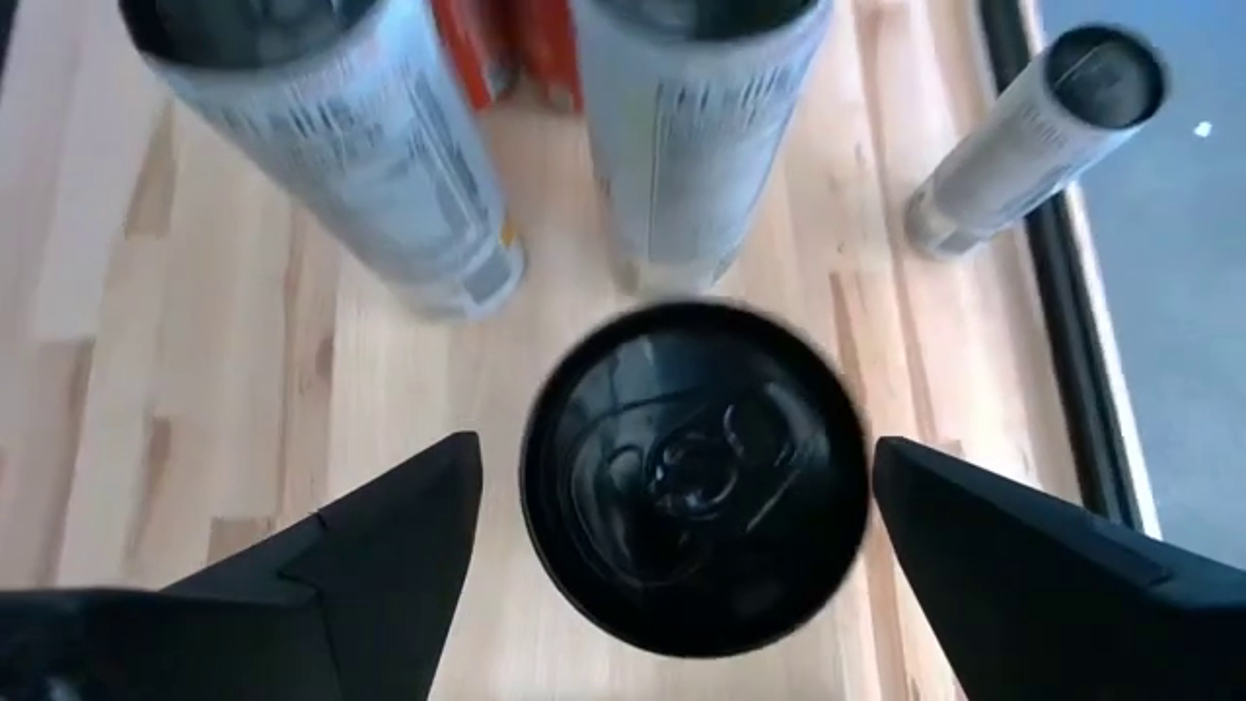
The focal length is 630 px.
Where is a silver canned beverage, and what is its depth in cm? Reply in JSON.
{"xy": [694, 65], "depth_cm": 12.0}
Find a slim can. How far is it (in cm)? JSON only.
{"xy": [474, 36], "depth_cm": 24.2}
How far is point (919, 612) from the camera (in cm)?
37.4
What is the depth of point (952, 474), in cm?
8.8
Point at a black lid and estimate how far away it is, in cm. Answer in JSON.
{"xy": [694, 493], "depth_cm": 10.1}
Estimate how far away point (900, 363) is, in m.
0.409
